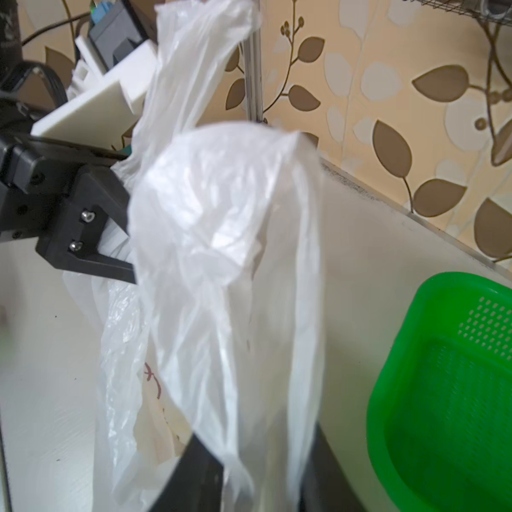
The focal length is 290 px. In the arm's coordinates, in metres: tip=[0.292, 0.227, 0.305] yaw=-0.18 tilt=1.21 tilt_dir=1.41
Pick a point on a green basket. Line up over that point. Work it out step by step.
Green basket: at (511, 408)
Going straight down, the gripper lands at: (266, 499)
Gap right in the image ≈ 0.301 m
Gap up in the image ≈ 0.083 m
Image right, in the arm's axes = (cos(yaw), sin(yaw)) = (cos(-0.18), sin(-0.18)) = (0.984, -0.179)
Image up, in the arm's axes = (-sin(yaw), cos(yaw)) = (0.179, 0.984)
Move = gap right · image right + gap up · image up = 0.301 · (0.984, -0.179) + 0.083 · (0.179, 0.984) = (0.311, 0.028) m
Target = tip + move = (0.292, 0.227) + (0.311, 0.028) = (0.603, 0.255) m
Distance to move = √(0.311² + 0.028²) = 0.312 m
Lined up to begin with (within 0.02 m)? 0.312 ≥ 0.02, so no
